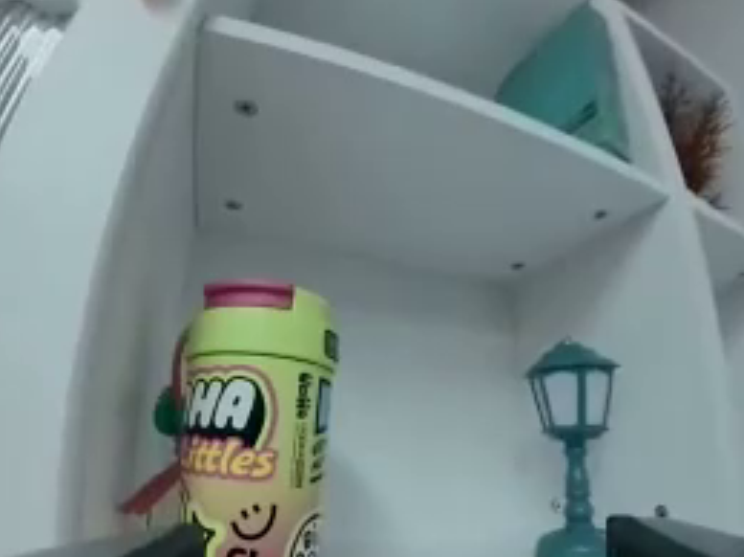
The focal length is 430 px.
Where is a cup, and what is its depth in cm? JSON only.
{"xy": [251, 460], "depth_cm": 18.7}
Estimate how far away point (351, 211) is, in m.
0.387
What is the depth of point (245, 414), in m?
0.192
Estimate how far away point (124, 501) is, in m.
0.190
